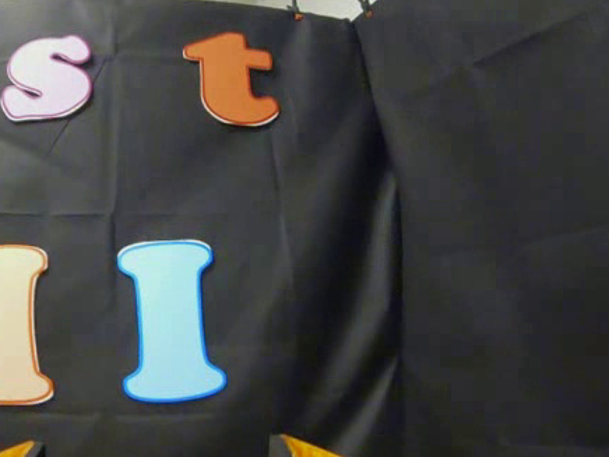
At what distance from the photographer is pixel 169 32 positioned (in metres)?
0.91

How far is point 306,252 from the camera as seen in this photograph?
845 mm

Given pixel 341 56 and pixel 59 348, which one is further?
pixel 341 56

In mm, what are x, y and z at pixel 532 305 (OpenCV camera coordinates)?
(392, 133, 671)

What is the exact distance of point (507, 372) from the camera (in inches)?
26.93

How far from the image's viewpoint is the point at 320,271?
848mm

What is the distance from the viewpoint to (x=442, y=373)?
80.5cm

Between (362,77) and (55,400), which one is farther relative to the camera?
(362,77)

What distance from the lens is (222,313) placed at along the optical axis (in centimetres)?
74.5

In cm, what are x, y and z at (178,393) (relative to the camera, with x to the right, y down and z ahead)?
(-19.2, 30.7, 66.4)

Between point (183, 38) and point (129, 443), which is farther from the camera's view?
point (183, 38)

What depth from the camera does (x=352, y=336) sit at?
2.792 feet

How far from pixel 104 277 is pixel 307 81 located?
677mm

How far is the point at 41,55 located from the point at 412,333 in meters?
1.02

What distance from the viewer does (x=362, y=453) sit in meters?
0.81

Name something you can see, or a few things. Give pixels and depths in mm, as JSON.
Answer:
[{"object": "black cloth wall", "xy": [524, 289], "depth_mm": 688}]

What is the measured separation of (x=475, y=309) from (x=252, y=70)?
728 mm

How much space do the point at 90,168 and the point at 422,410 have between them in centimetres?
83.9
